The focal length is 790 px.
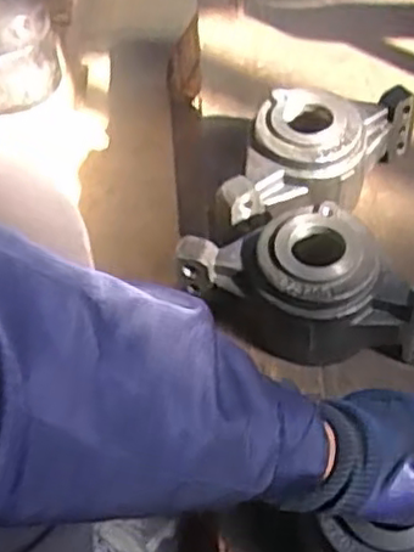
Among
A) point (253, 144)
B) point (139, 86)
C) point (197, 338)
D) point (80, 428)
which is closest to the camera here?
point (80, 428)

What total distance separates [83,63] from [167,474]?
34.83 inches

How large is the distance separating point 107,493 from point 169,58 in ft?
2.82

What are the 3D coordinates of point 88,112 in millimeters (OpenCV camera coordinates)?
(-162, -226, 1097)

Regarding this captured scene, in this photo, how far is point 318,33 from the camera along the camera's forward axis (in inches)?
37.37

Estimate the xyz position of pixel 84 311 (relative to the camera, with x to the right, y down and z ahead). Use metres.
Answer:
(-0.047, 0.014, 0.316)

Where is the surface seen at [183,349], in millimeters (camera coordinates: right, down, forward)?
(-10, 32, 347)

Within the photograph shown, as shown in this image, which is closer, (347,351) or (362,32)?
(347,351)

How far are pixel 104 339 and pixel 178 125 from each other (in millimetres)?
747

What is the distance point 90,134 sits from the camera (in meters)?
1.06

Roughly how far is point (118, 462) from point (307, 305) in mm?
319

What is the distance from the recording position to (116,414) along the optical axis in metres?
0.32

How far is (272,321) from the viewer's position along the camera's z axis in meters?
0.64

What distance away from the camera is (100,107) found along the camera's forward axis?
110.5 cm

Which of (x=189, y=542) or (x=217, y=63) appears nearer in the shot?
(x=189, y=542)

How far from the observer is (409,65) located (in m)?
0.90

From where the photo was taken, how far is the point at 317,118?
74.7cm

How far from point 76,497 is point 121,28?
1058 millimetres

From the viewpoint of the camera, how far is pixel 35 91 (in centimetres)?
89.4

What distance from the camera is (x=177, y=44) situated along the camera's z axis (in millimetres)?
1091

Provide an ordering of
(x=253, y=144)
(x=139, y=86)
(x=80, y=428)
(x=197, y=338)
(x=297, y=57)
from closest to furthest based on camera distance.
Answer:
1. (x=80, y=428)
2. (x=197, y=338)
3. (x=253, y=144)
4. (x=297, y=57)
5. (x=139, y=86)

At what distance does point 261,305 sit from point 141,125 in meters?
0.51

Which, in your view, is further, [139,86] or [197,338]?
[139,86]
